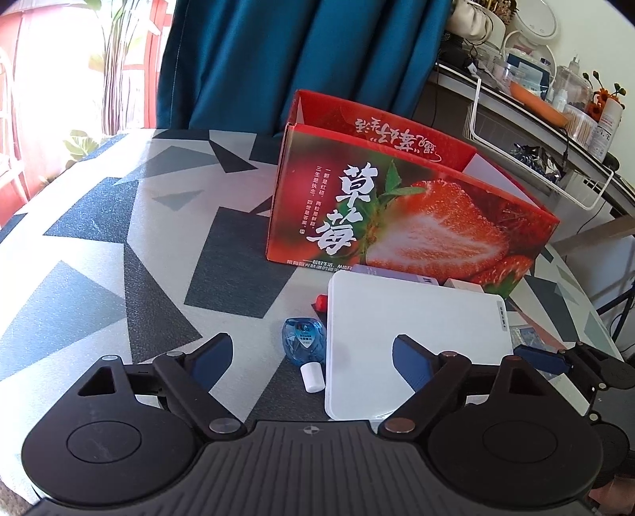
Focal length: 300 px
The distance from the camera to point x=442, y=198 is 22.7cm.
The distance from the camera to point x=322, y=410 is 17.7cm.
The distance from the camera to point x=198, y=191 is 33.4cm.
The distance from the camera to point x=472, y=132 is 43.2cm.
